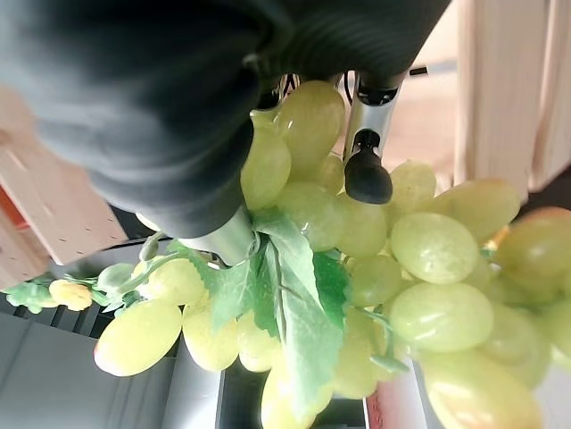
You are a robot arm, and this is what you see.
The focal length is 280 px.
Question: Find the distance between the point at (343,277) and the point at (520,393). I need it in centimetres.
Answer: 7.0

Question: How far is the point at (526,304) located from the point at (546,244), in centimetres?
Answer: 2.8

Question: Is the point at (474,399) out past 6cm from the camera? Reply YES or NO.
Answer: YES

Question: What distance separates the point at (379,270) from the camera, in centimetres?
Answer: 12.1

Question: Which one is farther, camera-wise: the point at (520,393) or the point at (526,304)?
Answer: point at (526,304)

Question: In this picture, how far from the camera is the point at (343,277), in centimetres?
Answer: 11.2

